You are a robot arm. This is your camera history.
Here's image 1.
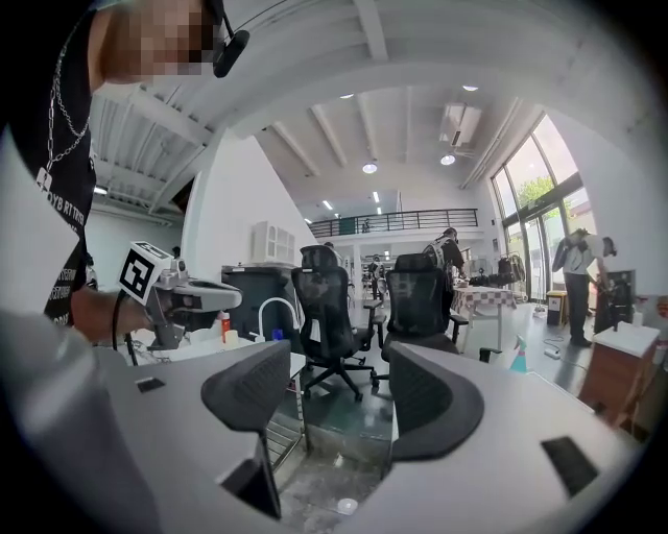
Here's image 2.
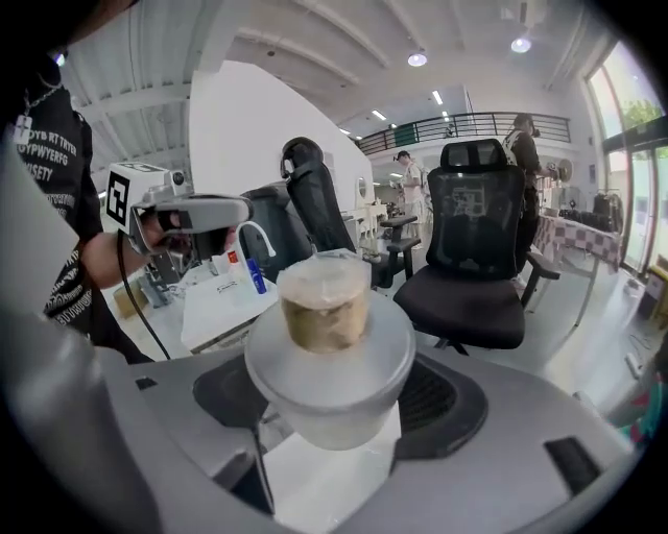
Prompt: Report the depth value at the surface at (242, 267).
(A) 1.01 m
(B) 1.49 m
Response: A

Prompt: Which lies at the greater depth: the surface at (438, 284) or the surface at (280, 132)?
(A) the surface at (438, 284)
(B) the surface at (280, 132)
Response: B

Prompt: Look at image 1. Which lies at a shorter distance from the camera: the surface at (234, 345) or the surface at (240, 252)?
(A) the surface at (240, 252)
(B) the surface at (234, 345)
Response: B

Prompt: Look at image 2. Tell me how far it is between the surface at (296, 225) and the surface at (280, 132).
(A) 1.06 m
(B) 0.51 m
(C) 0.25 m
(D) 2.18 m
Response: D

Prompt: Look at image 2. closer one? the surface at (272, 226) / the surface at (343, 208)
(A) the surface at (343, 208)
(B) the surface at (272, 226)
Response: B

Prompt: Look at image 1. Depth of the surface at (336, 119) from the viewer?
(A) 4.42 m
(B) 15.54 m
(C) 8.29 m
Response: A

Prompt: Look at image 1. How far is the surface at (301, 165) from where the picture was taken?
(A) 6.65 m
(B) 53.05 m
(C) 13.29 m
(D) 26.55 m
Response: A

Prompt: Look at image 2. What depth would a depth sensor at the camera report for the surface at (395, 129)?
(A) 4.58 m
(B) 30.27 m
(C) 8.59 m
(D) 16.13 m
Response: A

